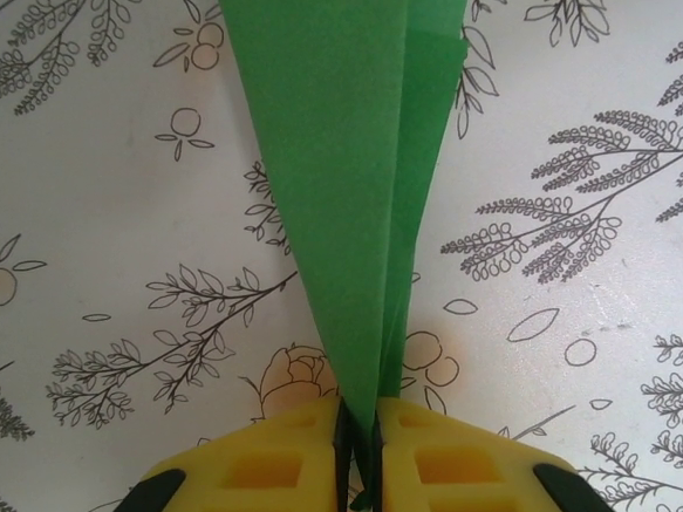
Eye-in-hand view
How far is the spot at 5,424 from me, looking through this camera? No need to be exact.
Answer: 0.10 metres.
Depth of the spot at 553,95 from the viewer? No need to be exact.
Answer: 0.08 metres.
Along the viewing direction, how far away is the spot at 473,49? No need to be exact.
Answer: 0.08 metres.
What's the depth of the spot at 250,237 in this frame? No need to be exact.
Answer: 0.09 metres.
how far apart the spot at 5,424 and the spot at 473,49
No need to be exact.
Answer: 0.12 metres.
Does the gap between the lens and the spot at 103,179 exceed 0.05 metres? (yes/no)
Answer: Yes.
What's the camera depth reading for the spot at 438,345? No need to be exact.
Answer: 0.09 metres.
